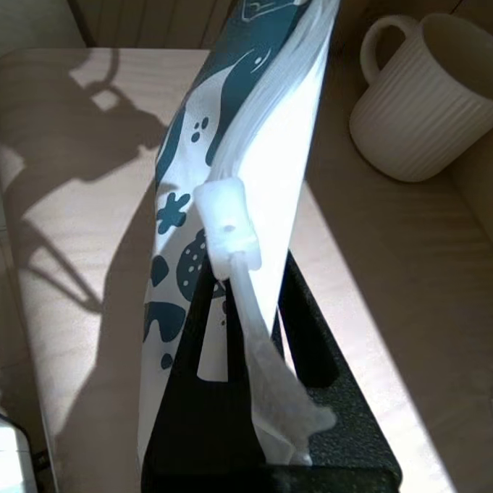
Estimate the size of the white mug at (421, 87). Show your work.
Real size ≈ 12.7 cm
Edge pixels: (370, 27), (470, 145)
Apparent size = √((470 - 370)² + (145 - 27)²) = 155 px
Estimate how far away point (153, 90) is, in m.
0.361
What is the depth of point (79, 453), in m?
0.227
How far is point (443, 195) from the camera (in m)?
0.396
